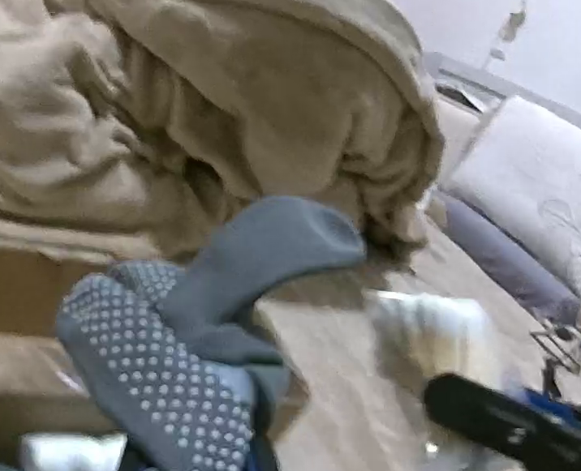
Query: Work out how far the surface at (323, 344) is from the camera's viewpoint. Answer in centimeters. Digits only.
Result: 50.4
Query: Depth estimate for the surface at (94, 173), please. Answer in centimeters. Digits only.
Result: 45.4
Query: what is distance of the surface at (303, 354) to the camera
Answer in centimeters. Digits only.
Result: 47.0
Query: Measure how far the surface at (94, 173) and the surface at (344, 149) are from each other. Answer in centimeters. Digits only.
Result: 26.8
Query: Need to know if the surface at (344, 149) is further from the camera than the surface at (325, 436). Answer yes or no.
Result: Yes.
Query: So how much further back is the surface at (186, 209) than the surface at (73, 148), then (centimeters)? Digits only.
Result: 10.4
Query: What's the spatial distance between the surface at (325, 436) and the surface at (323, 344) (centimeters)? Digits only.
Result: 14.1
